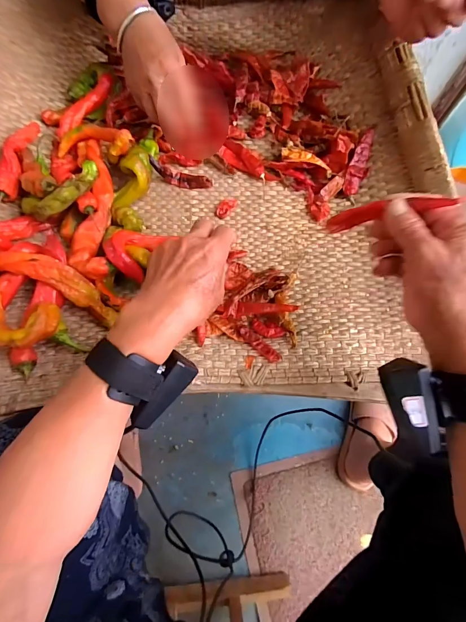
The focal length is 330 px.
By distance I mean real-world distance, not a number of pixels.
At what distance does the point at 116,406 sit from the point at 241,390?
0.144 metres

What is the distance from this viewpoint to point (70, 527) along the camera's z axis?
22.3 centimetres

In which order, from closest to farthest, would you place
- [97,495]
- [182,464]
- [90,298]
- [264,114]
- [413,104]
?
[97,495] → [90,298] → [413,104] → [264,114] → [182,464]

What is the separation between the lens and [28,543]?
0.660ft

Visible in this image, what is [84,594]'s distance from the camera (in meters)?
0.263

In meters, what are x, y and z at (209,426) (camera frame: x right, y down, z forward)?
(-0.052, 0.252, 0.717)

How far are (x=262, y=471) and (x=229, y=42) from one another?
792 mm

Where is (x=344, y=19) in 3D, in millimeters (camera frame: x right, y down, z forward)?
(174, -452, 510)

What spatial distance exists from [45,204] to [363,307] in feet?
1.285

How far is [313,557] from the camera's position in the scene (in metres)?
0.634

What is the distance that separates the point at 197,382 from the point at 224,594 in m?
0.495

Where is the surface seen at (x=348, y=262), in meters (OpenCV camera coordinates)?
(0.152, -0.064, 0.433)

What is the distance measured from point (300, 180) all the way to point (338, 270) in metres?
0.142

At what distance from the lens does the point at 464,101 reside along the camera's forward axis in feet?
2.484

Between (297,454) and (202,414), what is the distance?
8.70 inches

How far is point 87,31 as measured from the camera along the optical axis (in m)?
0.515

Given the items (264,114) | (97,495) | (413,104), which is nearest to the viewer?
(97,495)

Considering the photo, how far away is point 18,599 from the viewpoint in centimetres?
19.3

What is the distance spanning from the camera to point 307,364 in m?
0.362

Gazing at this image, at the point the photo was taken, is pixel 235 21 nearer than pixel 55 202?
No

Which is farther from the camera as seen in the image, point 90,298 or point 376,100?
point 376,100

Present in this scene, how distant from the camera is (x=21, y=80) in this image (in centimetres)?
44.5

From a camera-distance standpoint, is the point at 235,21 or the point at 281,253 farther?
the point at 235,21
